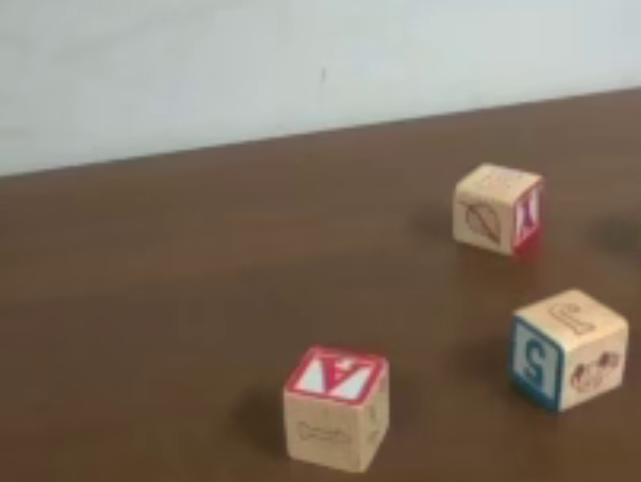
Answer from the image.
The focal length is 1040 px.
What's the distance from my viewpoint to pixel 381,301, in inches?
18.4

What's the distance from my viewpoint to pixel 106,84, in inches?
23.6

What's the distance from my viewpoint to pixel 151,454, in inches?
15.0

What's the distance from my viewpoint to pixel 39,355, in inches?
17.4

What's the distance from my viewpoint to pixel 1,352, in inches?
17.5

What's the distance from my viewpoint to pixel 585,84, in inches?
26.3

